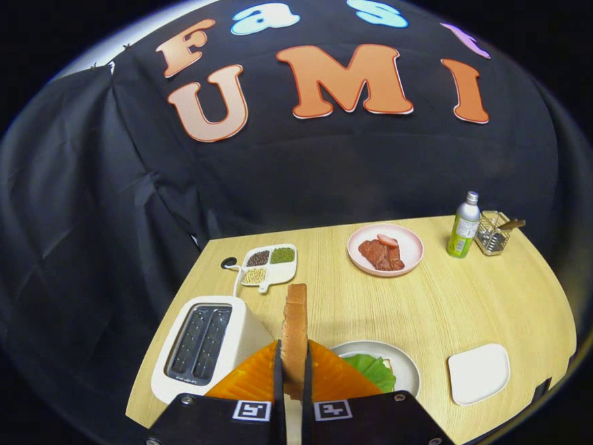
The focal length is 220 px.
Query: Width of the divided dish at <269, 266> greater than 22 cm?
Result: no
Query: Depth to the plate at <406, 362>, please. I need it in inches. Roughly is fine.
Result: 11
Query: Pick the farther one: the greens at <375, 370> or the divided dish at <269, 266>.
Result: divided dish
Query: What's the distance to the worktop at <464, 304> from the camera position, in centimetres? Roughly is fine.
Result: 36
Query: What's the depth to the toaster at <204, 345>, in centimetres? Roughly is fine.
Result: 25
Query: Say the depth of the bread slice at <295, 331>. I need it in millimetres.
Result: 127
